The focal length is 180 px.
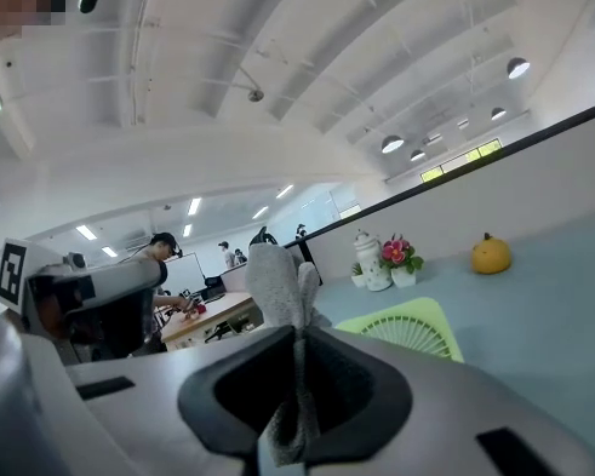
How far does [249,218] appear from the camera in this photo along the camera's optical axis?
18.075 feet

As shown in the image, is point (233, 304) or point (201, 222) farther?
point (201, 222)

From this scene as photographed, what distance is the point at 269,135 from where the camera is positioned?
3.313 meters

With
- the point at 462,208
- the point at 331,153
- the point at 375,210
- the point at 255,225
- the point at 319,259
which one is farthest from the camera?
the point at 255,225

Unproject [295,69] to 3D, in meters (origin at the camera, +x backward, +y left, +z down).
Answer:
(-2.346, 0.057, -2.755)

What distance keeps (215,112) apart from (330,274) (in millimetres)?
3062

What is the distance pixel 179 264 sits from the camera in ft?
12.171

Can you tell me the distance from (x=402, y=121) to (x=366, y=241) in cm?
568.4

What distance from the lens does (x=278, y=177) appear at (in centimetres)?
322.2

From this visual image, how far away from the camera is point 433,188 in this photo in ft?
1.566

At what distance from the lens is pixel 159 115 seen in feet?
6.664

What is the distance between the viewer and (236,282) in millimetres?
1925

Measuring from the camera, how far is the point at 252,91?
1.796 meters

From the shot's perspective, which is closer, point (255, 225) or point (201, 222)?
point (201, 222)

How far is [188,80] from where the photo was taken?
1732 mm

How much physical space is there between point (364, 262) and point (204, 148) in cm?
298.3

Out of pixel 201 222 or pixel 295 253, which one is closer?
pixel 295 253

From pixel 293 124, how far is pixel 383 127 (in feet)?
8.361

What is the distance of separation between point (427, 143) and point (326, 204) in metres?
3.587

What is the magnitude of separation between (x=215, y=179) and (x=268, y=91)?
5.588 feet

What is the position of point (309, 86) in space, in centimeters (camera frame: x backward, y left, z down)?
(-264.5, -19.8, -265.8)

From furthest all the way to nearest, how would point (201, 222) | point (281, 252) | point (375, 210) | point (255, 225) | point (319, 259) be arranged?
point (255, 225) > point (201, 222) > point (319, 259) > point (375, 210) > point (281, 252)

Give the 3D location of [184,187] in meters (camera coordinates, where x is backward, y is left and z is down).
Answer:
(-2.283, 1.577, -0.702)
